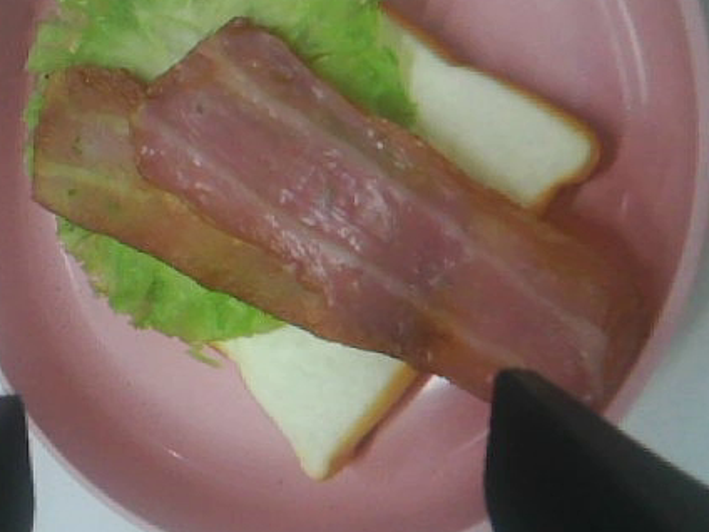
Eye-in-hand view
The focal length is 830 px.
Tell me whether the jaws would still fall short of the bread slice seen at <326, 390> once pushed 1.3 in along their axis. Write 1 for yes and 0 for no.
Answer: 1
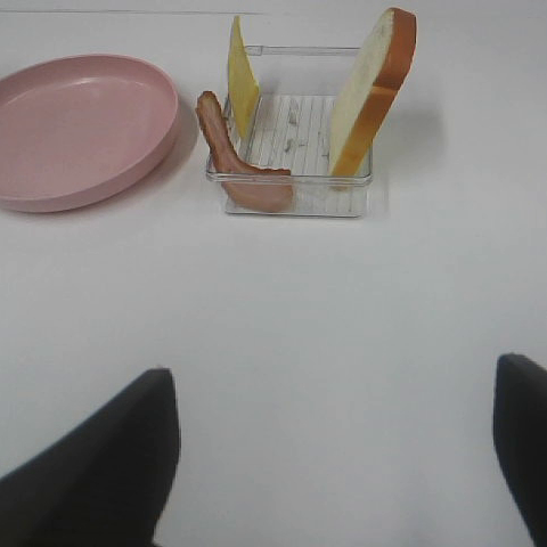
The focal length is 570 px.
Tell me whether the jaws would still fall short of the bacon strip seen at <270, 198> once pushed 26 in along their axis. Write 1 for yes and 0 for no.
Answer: 0
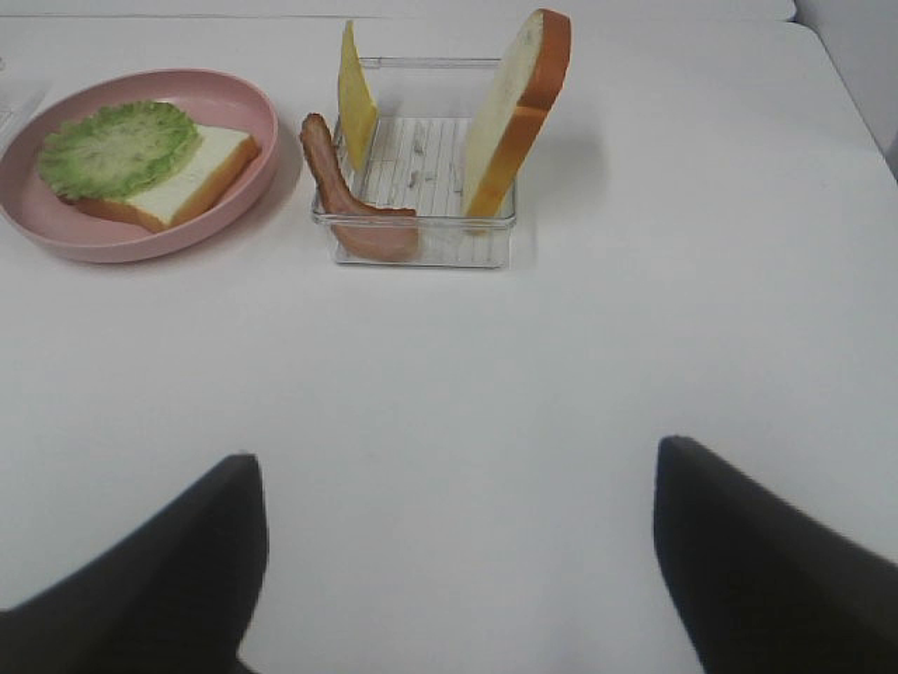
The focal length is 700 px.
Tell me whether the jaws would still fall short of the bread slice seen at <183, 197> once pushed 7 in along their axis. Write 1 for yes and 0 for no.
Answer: 1
